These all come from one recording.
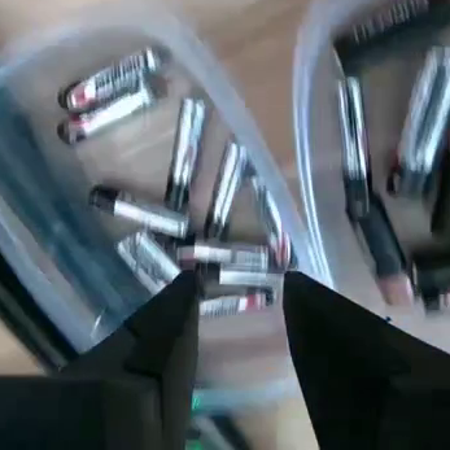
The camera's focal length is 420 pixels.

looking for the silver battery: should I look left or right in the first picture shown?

left

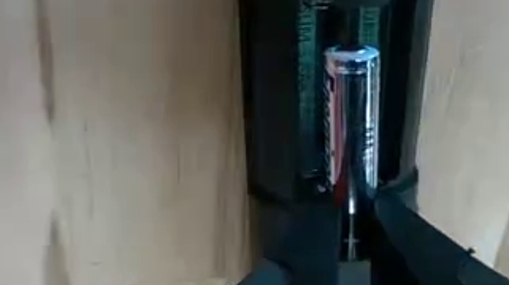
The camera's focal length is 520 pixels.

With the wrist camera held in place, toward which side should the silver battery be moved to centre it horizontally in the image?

left

